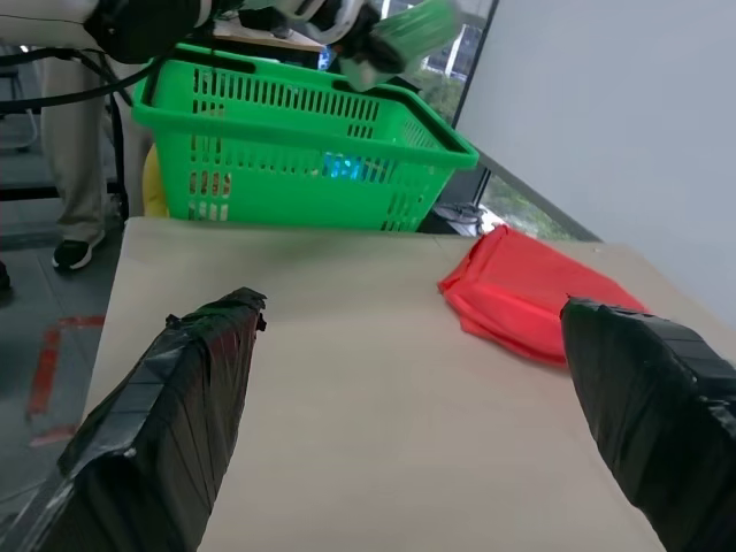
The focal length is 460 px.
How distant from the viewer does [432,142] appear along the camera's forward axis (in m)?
0.604

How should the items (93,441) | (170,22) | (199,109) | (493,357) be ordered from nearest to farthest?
(93,441), (170,22), (493,357), (199,109)

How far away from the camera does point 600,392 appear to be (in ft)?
0.269

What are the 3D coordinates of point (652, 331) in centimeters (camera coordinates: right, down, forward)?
(4.8, 1.0, 7.3)

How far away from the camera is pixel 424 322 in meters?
0.427

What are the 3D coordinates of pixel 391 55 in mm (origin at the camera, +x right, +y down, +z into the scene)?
(27, -177, 374)

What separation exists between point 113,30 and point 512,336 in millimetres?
369

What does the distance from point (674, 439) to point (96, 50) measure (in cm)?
31.8

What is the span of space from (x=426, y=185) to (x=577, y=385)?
433mm

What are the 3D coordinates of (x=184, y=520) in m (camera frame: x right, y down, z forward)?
(-0.025, 0.036, 0.064)

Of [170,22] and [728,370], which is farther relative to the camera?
[170,22]

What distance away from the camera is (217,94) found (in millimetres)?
646

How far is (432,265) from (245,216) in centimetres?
21.1

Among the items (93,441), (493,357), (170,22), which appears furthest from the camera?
(493,357)

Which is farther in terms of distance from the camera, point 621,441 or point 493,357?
point 493,357

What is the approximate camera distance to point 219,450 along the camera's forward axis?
0.253 ft

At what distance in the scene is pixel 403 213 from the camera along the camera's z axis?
21.01 inches

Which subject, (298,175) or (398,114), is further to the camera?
(398,114)

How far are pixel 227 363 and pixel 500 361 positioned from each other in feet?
1.180

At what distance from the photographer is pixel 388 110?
0.710m

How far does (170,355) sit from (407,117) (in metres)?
0.674

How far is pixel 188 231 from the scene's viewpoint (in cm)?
44.8

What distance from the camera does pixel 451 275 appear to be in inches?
18.53
